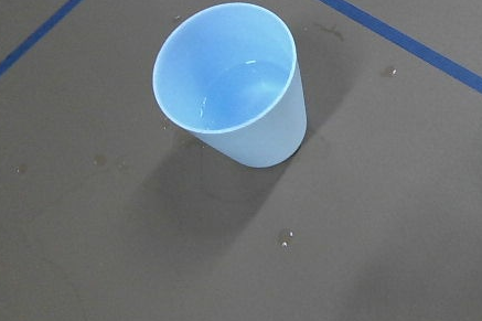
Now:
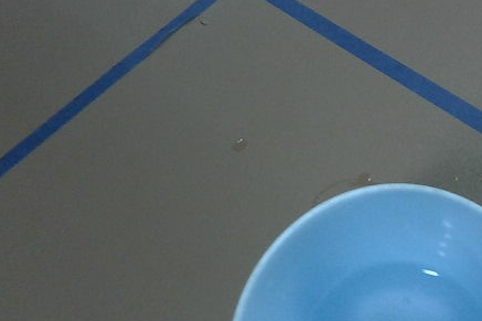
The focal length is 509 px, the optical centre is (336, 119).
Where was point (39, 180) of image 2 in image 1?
[53, 48]
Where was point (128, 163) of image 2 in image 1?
[109, 35]
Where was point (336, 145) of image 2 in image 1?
hidden
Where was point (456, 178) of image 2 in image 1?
[305, 28]
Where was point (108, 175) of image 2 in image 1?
[97, 43]
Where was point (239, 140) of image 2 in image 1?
[177, 16]
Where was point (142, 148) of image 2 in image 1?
[117, 25]
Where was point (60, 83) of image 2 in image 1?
out of view
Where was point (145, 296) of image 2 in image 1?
[125, 104]
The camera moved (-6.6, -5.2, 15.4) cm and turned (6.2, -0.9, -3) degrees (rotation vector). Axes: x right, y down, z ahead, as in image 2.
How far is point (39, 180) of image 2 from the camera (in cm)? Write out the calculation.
In image 1: (53, 48)
Lens distortion: small
Corrected for the turn = (53, 48) rotated by (-6.2, 0.9, 3) degrees = (69, 90)
Shift in y = 90 - 180 = -90 px
Pixels from centre = 90 - 119 = -29 px
Depth = (focal length · move down - pixels from centre · move ahead) / shift = (509 · (-5.2) - (-29) · 15.4) / (-90) = (-2646.8 - (-446.6)) / (-90) = -2200.2 / (-90) = 24.4 cm
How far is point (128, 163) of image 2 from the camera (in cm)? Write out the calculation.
In image 1: (109, 35)
Lens distortion: small
Corrected for the turn = (109, 35) rotated by (-6.2, 0.9, 3) degrees = (125, 80)
Shift in y = 80 - 163 = -83 px
Pixels from centre = 80 - 119 = -39 px
Depth = (focal length · move down - pixels from centre · move ahead) / shift = (509 · (-5.2) - (-39) · 15.4) / (-83) = (-2646.8 - (-600.6)) / (-83) = -2046.2 / (-83) = 24.7 cm
